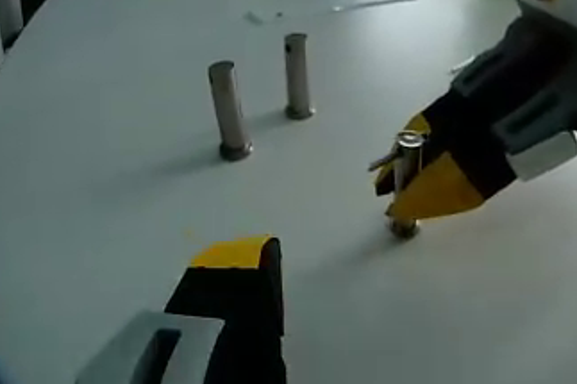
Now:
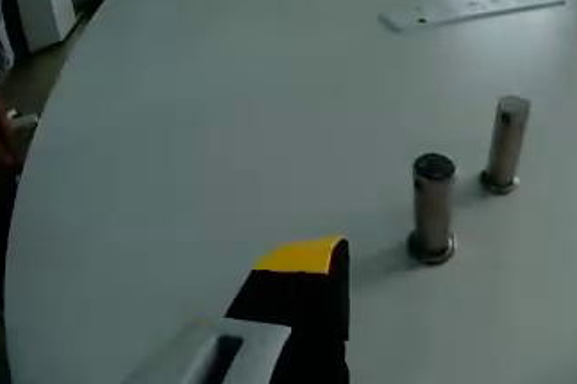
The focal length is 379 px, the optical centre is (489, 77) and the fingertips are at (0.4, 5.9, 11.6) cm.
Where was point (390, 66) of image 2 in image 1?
[254, 60]
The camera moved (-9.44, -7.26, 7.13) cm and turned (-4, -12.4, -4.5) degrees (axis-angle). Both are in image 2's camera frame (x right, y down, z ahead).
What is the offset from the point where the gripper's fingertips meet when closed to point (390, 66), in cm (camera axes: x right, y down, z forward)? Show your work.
In image 1: (254, 60)
Lens distortion: too large to triangulate
Depth by eye ≈ 34.8 cm
Right of the camera ≈ -9.4 cm
Down from the camera ≈ -1.0 cm
Offset = (right, down, depth) − fingertips = (-9.4, -1.0, 34.8) − (0.4, 5.9, 11.6) = (-9.8, -6.9, 23.2) cm
Would closing now pinch that exact spot? no
